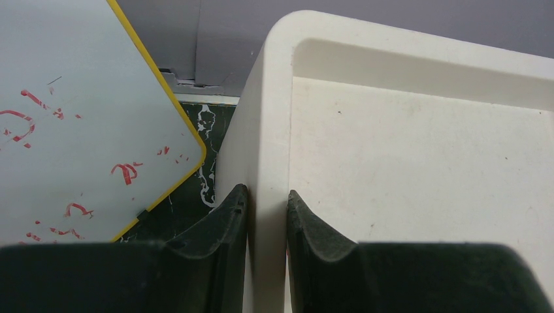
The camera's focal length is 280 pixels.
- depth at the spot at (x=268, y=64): 128 millimetres.
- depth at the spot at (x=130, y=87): 249 millimetres.
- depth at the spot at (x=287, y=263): 121 millimetres.
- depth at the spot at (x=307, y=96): 169 millimetres.
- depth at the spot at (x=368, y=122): 176 millimetres.
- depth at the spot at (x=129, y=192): 301 millimetres.
